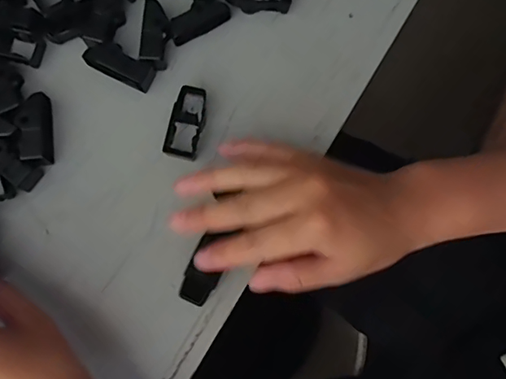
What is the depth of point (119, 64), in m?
0.34
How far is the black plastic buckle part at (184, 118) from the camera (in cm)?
34.2
